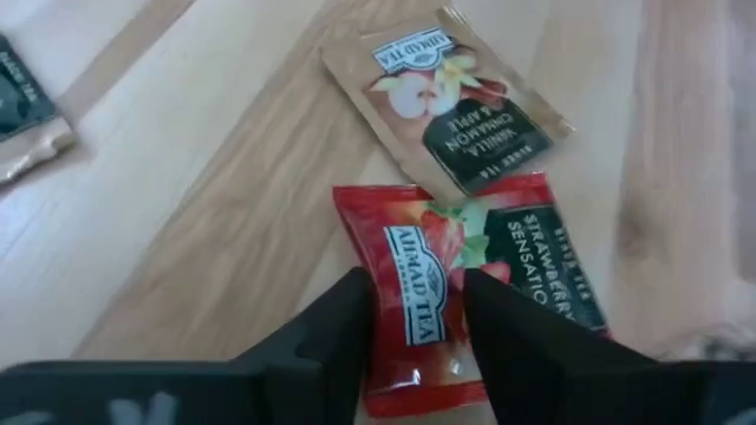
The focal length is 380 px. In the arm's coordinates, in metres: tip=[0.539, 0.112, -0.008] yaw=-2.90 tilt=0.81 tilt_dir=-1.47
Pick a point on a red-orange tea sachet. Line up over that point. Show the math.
Red-orange tea sachet: at (412, 266)
Going straight down, the gripper lands at: (415, 280)
Gap right in the image ≈ -0.004 m
Gap up in the image ≈ 0.001 m
Image right, in the arm's axes = (cos(yaw), sin(yaw)) = (cos(-2.90), sin(-2.90)) = (-0.971, -0.239)
Image up, in the arm's axes = (-sin(yaw), cos(yaw)) = (0.239, -0.971)
Move = gap right * image right + gap up * image up = -0.004 * (-0.971, -0.239) + 0.001 * (0.239, -0.971) = (0.004, 0.000) m
Target = tip + move = (0.539, 0.112) + (0.004, 0.000) = (0.543, 0.112) m
Length of the move = sqrt(0.004^2 + 0.000^2) = 0.004 m
Lined up already (within 0.02 m)? 0.004 < 0.02, so yes
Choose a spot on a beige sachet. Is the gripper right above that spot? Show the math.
Beige sachet: at (443, 100)
Going straight down, the gripper lands at: (415, 280)
Gap right in the image ≈ 0.013 m
Gap up in the image ≈ 0.068 m
Image right, in the arm's axes = (cos(yaw), sin(yaw)) = (cos(-2.90), sin(-2.90)) = (-0.971, -0.239)
Image up, in the arm's axes = (-sin(yaw), cos(yaw)) = (0.239, -0.971)
Move = gap right * image right + gap up * image up = 0.013 * (-0.971, -0.239) + 0.068 * (0.239, -0.971) = (0.004, -0.069) m
Target = tip + move = (0.539, 0.112) + (0.004, -0.069) = (0.543, 0.043) m
Length of the move = sqrt(0.004^2 + (-0.069)^2) = 0.069 m
Lined up (within 0.02 m)? 0.069 >= 0.02, so no
